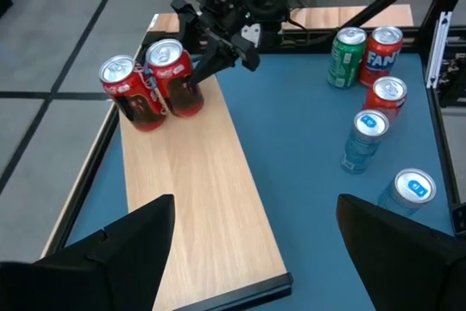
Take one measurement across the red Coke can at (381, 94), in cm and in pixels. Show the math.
True size: about 6.3 cm
Opposite edges: (369, 88), (402, 105)
Size in the image = sqrt((402 - 369)^2 + (105 - 88)^2) = 37 px
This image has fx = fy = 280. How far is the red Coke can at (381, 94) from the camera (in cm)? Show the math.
Depth = focal length * true size / size in the image = 280 * 6.3 / 37 = 47.7 cm
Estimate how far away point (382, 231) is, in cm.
7.9
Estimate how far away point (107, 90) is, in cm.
38.8
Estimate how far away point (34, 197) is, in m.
1.576
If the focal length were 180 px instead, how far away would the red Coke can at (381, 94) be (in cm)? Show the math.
Depth = focal length * true size / size in the image = 180 * 6.3 / 37 = 30.6 cm
